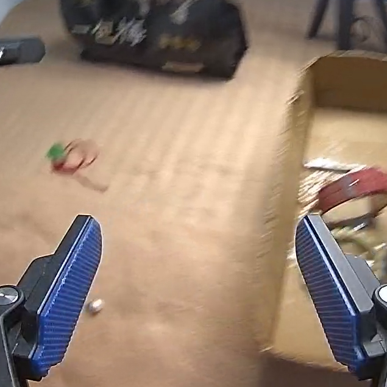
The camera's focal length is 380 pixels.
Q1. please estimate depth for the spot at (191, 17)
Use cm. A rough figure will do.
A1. 36

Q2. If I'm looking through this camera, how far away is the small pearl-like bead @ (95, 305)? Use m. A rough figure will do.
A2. 0.27

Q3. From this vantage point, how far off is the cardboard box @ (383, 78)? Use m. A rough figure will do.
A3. 0.30

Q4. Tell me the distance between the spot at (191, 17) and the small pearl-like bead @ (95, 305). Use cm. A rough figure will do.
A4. 29

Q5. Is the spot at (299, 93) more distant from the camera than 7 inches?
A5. Yep

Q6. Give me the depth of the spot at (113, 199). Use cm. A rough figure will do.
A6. 33

